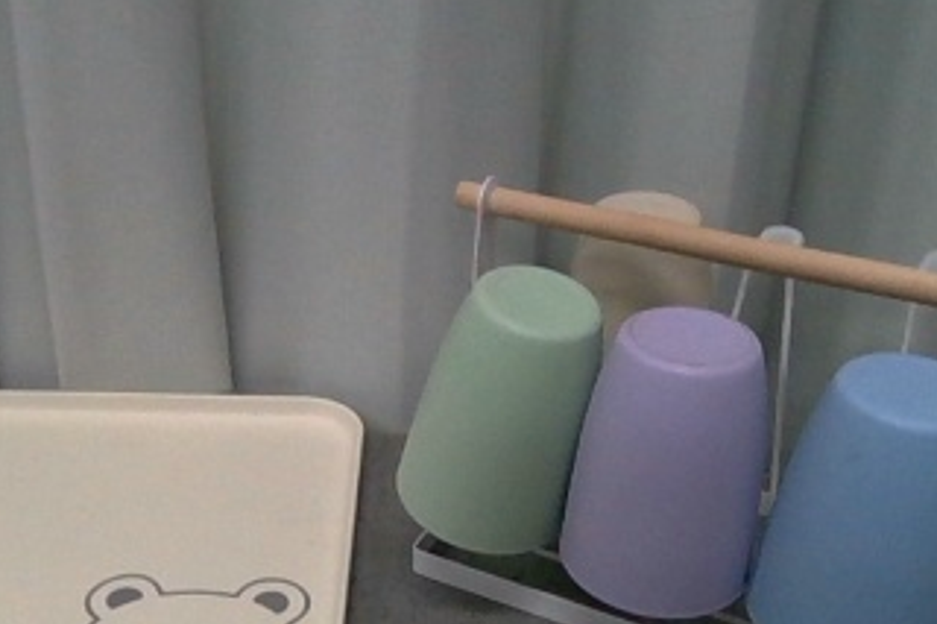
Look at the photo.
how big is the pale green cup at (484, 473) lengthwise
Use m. 0.124 metres
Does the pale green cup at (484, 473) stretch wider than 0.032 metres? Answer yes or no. yes
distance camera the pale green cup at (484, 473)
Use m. 0.485 metres
